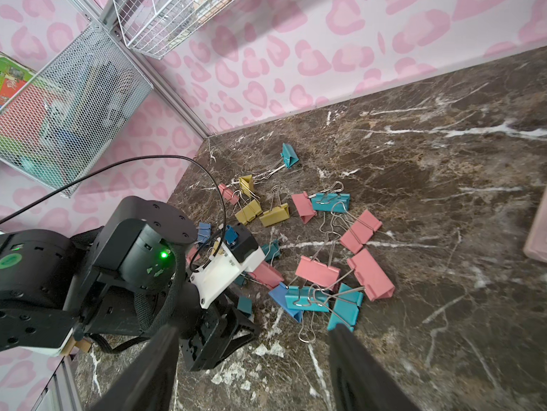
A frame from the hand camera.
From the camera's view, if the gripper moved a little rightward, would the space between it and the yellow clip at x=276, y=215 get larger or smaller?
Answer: smaller
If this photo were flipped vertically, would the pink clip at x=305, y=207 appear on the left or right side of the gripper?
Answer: right
